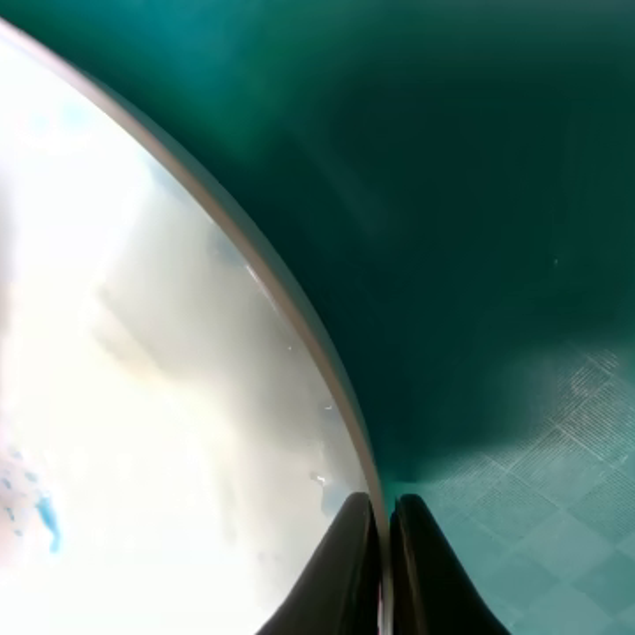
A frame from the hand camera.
Which way and how far, on each of its three axes, should the hand travel to reach the plate located at (53, 353)? In meters, please.
Answer: Left 0.062 metres, up 0.020 metres, forward 0.022 metres
